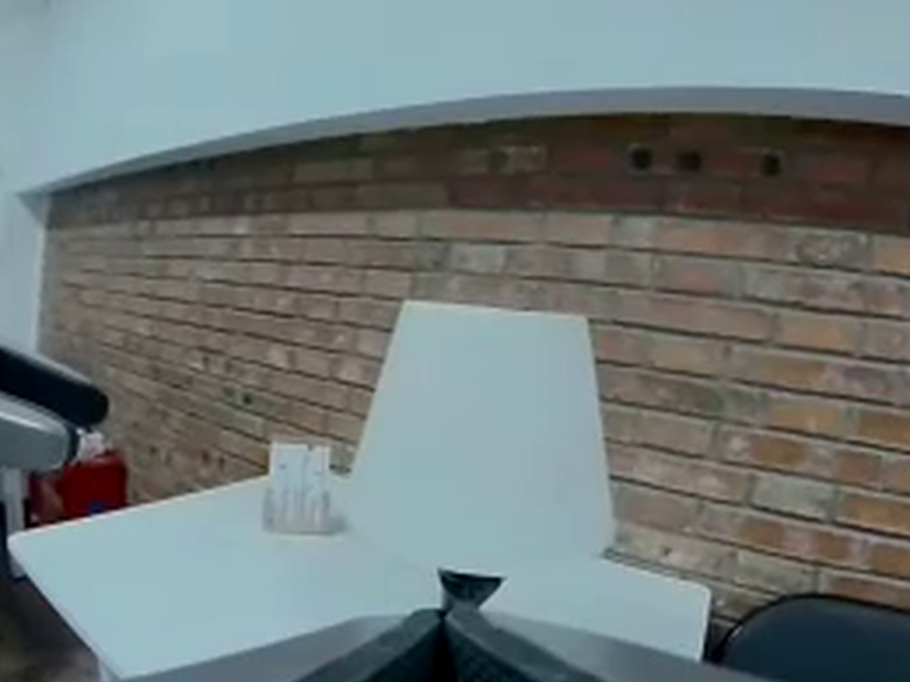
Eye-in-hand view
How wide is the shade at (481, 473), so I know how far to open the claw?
17.0 centimetres
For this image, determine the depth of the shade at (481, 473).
34.1 centimetres
